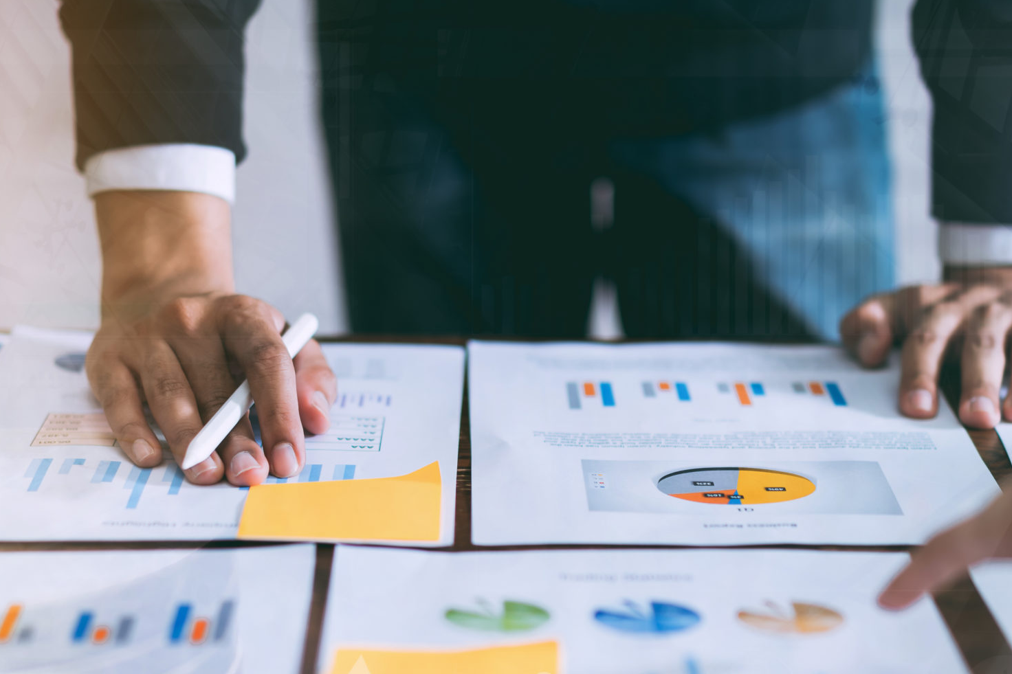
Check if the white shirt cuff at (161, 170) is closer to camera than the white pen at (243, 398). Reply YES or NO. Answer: NO
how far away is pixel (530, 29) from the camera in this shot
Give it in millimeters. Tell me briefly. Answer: The distance between the lens and pixel (530, 29) is 755 mm.
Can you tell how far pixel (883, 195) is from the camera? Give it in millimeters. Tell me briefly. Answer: The camera sees pixel (883, 195) at a depth of 843 mm.
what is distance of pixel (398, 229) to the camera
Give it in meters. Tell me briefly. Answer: From the lens, pixel (398, 229) is about 0.877 m away.
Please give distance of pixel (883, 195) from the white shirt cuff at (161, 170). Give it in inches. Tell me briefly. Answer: Between pixel (883, 195) and the white shirt cuff at (161, 170), the distance is 19.0 in.
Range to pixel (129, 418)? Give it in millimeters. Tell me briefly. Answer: In this image, the depth of pixel (129, 418) is roughly 538 mm.
